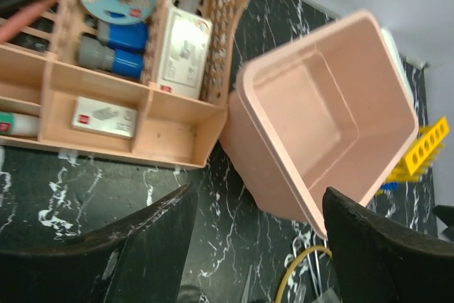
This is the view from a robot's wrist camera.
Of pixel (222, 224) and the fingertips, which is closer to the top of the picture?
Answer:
the fingertips
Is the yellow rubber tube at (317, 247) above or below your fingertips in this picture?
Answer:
below
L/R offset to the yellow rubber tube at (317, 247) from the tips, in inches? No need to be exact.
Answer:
4 in to the right
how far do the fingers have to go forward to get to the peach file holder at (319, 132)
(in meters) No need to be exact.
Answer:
0.28 m
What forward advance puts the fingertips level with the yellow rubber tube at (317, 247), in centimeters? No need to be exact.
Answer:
10 cm
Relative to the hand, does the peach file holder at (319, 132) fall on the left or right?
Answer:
right
